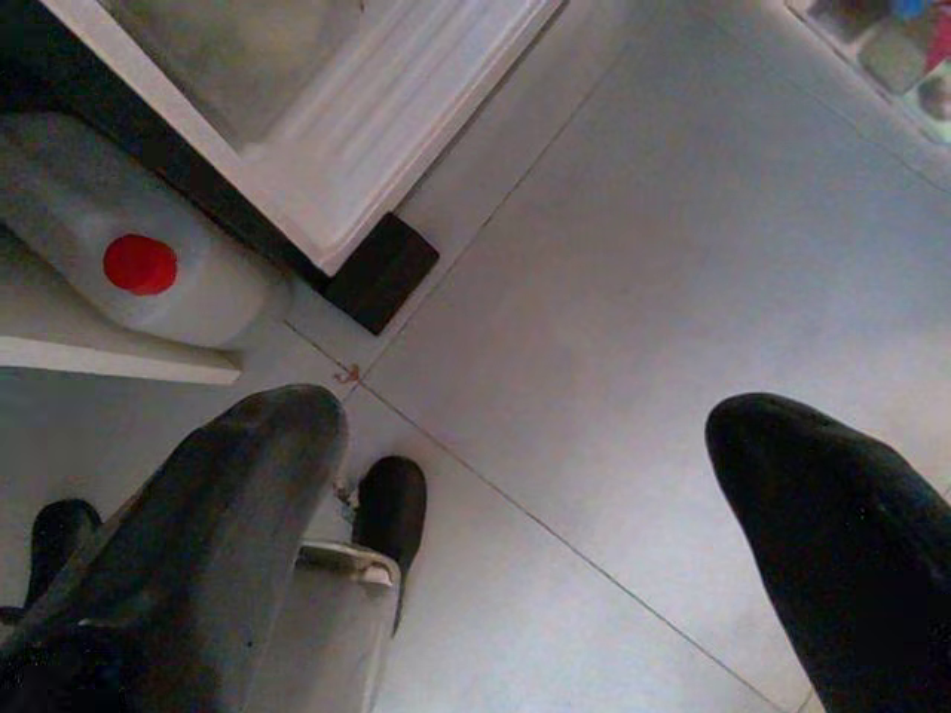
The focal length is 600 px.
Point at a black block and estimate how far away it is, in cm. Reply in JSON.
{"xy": [382, 271], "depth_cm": 63.6}
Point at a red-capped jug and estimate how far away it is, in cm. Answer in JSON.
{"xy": [141, 268], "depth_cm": 41.6}
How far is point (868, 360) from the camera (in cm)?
66.0
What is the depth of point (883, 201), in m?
0.686
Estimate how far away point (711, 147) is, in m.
0.689
